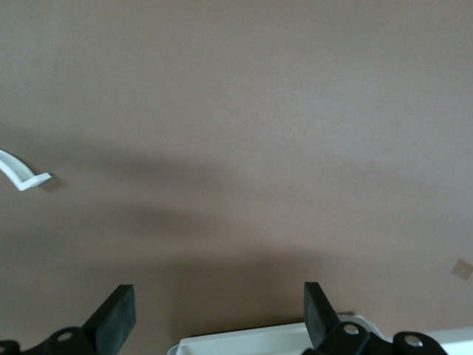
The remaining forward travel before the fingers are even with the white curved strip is 0.172 m.
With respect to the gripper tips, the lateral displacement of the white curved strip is 0.248 m to the left.
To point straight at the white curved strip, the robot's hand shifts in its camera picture up.
